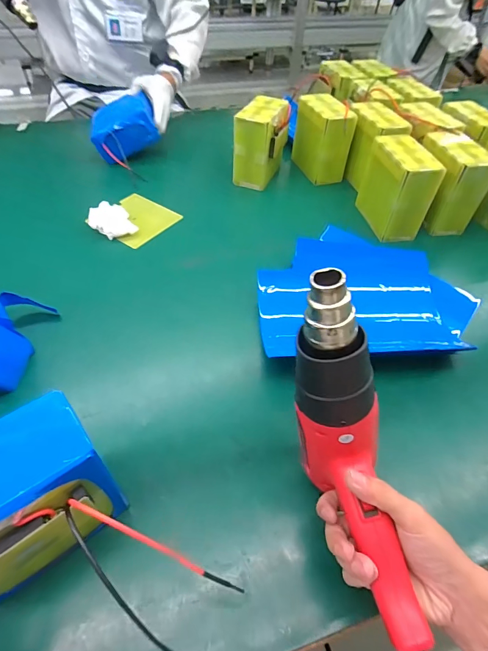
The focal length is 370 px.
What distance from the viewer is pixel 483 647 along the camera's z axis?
0.917 ft

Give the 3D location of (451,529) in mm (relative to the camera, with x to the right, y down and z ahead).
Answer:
(219, 215, 392)

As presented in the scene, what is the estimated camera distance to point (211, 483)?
0.419m

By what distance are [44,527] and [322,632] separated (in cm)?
25.6

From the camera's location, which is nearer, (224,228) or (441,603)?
(441,603)

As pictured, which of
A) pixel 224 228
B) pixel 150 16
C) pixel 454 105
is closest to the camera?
pixel 224 228

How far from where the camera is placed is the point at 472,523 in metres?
0.392

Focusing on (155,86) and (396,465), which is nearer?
(396,465)

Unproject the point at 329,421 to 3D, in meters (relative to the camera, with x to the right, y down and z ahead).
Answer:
(0.068, 0.077, 0.296)

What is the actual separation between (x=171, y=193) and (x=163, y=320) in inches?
14.51

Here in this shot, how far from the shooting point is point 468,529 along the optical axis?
0.388 metres

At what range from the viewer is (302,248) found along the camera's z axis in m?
0.623

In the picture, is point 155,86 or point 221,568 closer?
point 221,568

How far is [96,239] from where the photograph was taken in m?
0.677

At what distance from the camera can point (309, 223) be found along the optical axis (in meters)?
0.787

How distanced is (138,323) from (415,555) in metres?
0.459

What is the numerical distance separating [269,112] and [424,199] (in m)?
0.350

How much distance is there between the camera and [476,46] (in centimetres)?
136.4

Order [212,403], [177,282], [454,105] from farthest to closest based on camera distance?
[454,105] → [177,282] → [212,403]

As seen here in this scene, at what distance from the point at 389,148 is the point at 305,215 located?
0.206m

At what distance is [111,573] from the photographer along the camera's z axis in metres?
0.343

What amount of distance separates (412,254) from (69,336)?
55.4cm

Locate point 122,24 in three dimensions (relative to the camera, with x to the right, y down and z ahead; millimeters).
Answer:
(-316, -787, 968)
